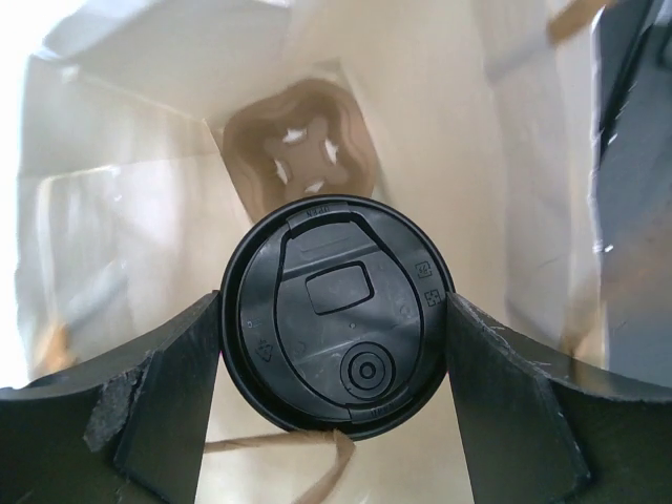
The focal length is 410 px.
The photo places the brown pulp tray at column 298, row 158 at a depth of 286 mm.
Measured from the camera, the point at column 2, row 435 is 49 mm away.
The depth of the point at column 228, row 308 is 134 mm.
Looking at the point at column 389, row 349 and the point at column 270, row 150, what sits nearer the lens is the point at column 389, row 349.
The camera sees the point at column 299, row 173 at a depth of 285 mm.
